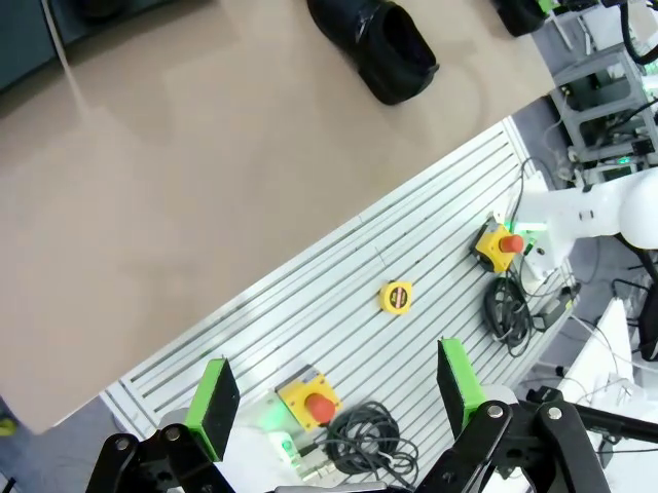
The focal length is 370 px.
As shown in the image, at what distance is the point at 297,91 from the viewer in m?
0.468

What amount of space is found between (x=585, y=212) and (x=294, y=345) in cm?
62.6

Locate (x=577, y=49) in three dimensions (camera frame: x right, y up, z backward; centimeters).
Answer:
(210.7, 172.5, -235.6)

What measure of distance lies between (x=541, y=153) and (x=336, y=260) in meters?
2.024

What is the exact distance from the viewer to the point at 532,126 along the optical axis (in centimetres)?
201.9

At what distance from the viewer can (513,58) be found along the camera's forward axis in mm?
666

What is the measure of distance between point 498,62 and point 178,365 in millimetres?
813

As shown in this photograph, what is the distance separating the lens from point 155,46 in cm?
38.9

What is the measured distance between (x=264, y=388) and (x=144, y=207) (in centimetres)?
34.9

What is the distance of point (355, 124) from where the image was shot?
1.647ft

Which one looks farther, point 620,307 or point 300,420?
point 620,307

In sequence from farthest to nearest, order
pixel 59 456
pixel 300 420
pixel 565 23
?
pixel 565 23, pixel 59 456, pixel 300 420

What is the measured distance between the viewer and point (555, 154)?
82.83 inches

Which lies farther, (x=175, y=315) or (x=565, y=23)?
(x=565, y=23)

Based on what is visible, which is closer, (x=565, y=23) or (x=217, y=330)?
(x=217, y=330)

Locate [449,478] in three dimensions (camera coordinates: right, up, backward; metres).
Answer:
(0.029, -0.056, -0.077)

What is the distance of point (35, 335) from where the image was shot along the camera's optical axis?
0.328m

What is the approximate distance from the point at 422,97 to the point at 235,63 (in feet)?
0.968

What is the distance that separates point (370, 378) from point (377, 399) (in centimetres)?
4.7

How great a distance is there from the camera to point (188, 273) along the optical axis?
0.409 metres

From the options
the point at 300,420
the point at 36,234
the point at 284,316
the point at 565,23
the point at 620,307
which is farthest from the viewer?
the point at 565,23

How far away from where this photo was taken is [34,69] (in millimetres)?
275

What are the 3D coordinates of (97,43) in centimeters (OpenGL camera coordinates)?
(-29.6, 26.4, -35.5)
